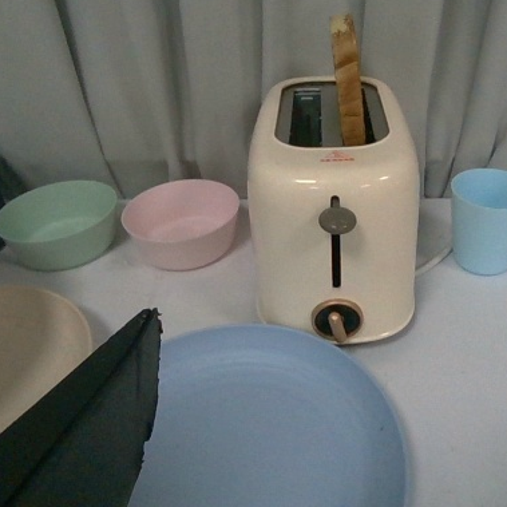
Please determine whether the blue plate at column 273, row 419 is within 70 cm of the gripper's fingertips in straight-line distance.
Yes
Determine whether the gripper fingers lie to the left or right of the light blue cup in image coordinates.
Left
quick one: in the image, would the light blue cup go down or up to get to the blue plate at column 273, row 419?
Down
